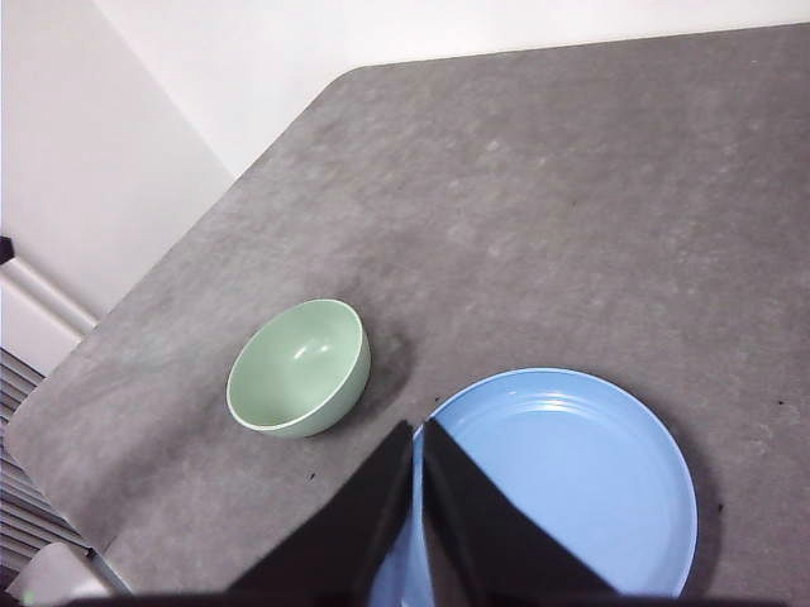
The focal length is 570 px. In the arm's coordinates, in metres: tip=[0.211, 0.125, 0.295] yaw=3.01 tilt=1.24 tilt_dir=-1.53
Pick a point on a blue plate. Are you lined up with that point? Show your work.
Blue plate: at (580, 455)
Where the gripper would land if it went straight down: below the image
Error right in the image ≈ 0.000 m
Error up in the image ≈ 0.147 m
Image right, in the arm's axes = (cos(yaw), sin(yaw)) = (cos(3.01), sin(3.01)) = (-0.991, 0.131)
Image up, in the arm's axes = (-sin(yaw), cos(yaw)) = (-0.131, -0.991)
Move = error right × image right + error up × image up = 0.000 × (-0.991, 0.131) + 0.147 × (-0.131, -0.991) = (-0.019, -0.146) m
Goal = tip + move = (0.211, 0.125) + (-0.019, -0.146) = (0.192, -0.021) m
Length of the move = √((-0.019)² + (-0.146)²) = 0.147 m
Lined up (within 0.02 m)? 0.147 ≥ 0.02, so no
